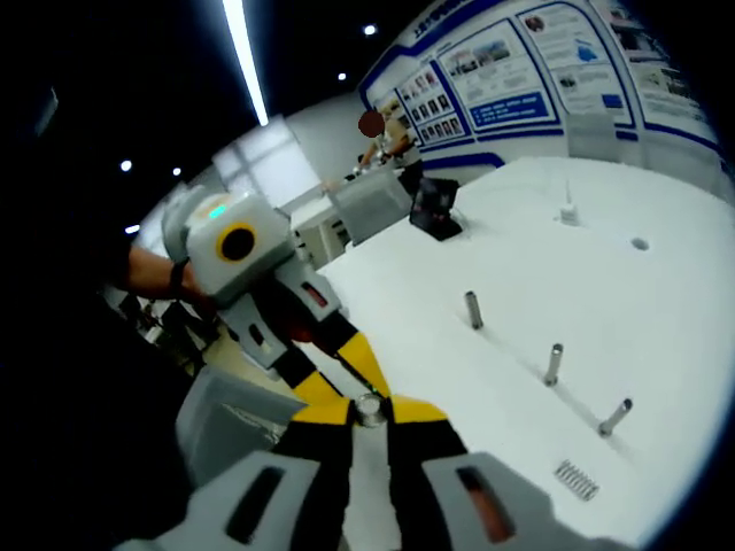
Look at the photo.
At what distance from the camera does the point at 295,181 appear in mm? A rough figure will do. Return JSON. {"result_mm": 3979}
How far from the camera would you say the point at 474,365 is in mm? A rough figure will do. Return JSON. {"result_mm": 258}
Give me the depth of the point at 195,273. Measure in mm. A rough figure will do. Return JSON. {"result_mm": 128}
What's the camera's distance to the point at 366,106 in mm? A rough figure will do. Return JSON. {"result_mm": 3742}
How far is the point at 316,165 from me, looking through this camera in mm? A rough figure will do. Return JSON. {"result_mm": 3993}
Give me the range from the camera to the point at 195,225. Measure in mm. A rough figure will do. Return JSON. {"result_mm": 117}
